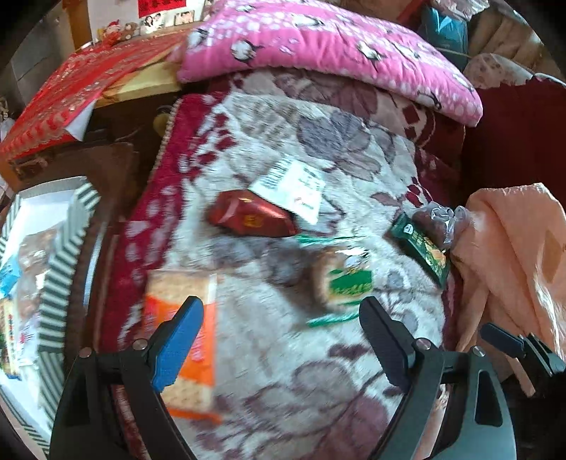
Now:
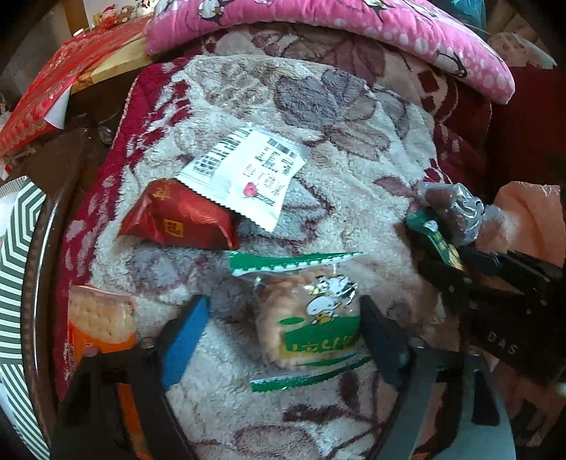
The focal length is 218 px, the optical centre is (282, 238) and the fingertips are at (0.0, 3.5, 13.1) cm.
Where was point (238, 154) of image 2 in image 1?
[288, 177]
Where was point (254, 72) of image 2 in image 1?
[279, 110]
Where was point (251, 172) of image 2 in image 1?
[298, 189]
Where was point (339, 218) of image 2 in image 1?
[349, 220]
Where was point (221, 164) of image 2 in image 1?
[279, 182]
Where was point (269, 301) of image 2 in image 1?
[322, 260]
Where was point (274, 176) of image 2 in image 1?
[311, 191]
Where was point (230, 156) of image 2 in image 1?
[284, 178]
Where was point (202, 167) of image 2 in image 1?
[266, 184]
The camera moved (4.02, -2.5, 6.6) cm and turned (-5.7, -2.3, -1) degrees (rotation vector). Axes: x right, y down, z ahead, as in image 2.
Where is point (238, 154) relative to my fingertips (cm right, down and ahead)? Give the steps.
Match in image 1: (288, 177)
Lens distortion: small
With the camera's turn undone = (288, 177) rotated by (5.7, 2.3, 1) degrees = (298, 153)
Parallax in x = 298 - 238 = 60 px
Pixels from centre = 298 - 282 = 16 px
Depth = (focal length * move right - pixels from centre * move ahead) / parallax = (218 * 4.02 - 16 * 6.6) / 60 = (876.36 - 105.6) / 60 = 770.76 / 60 = 12.8 cm
Right of the camera ≈ -2.8 cm
Down from the camera ≈ -5.3 cm
Offset = (right, down, depth) - fingertips = (-2.8, -5.3, 12.8) - (0.0, 3.5, 13.1) = (-2.8, -8.8, -0.3) cm
Between the fingers? no
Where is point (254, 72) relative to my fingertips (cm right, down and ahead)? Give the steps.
Match in image 1: (279, 110)
Lens distortion: too large to triangulate
Estimated depth ≈ 17.9 cm
Right of the camera ≈ -3.0 cm
Down from the camera ≈ -17.6 cm
Offset = (right, down, depth) - fingertips = (-3.0, -17.6, 17.9) - (0.0, 3.5, 13.1) = (-3.0, -21.1, 4.8) cm
Between the fingers? no
